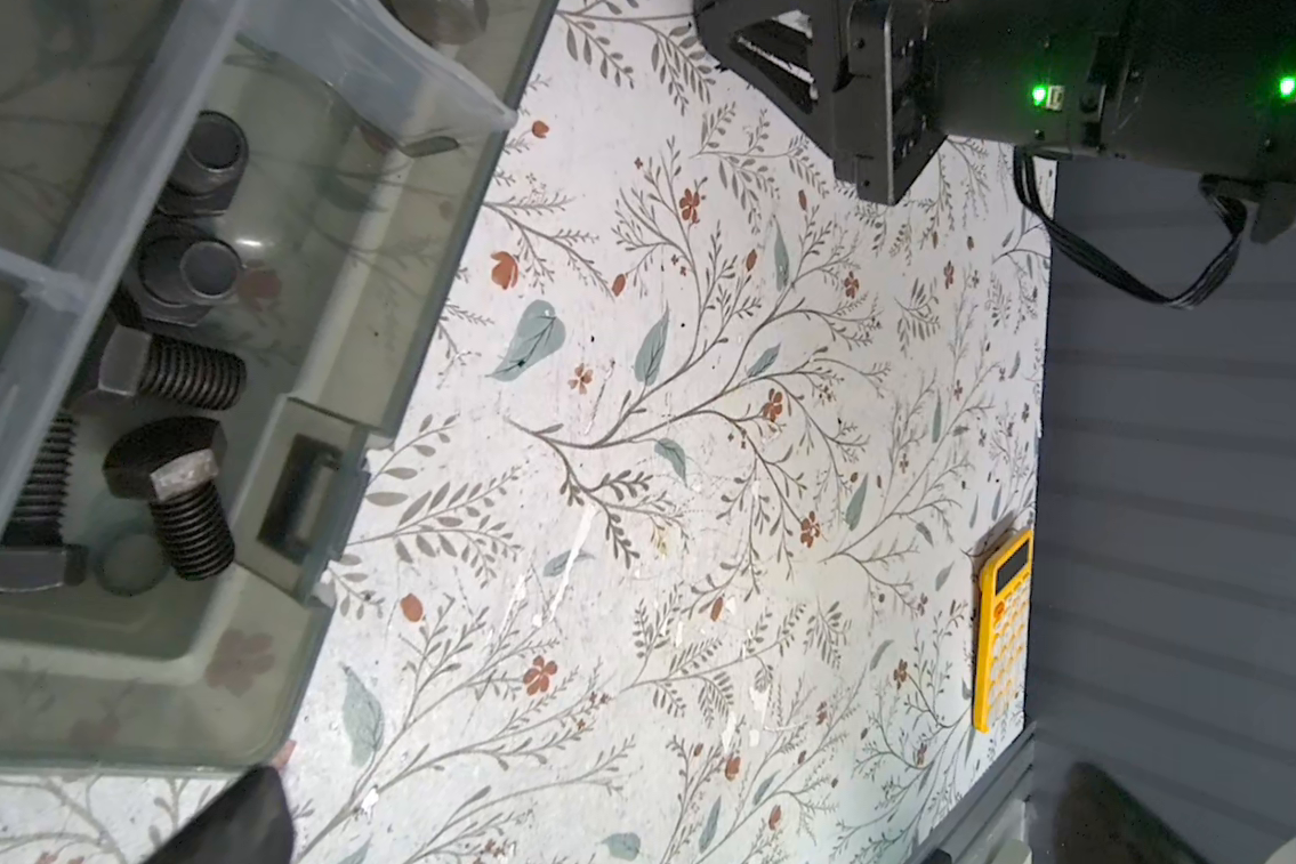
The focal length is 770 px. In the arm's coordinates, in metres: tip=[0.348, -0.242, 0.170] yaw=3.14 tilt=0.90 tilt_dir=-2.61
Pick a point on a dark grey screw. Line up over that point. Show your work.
Dark grey screw: at (162, 463)
Going straight down, the gripper lands at: (285, 598)
Error right in the image ≈ -0.018 m
Error up in the image ≈ 0.028 m
Image right, in the arm's axes = (cos(yaw), sin(yaw)) = (cos(3.14), sin(3.14)) = (-1.000, 0.002)
Image up, in the arm's axes = (-sin(yaw), cos(yaw)) = (-0.002, -1.000)
Move = error right * image right + error up * image up = -0.018 * (-1.000, 0.002) + 0.028 * (-0.002, -1.000) = (0.018, -0.028) m
Target = tip + move = (0.348, -0.242) + (0.018, -0.028) = (0.366, -0.270) m
Length of the move = sqrt(0.018^2 + (-0.028)^2) = 0.033 m
Lined up to begin with (within 0.02 m)? 0.033 >= 0.02, so no
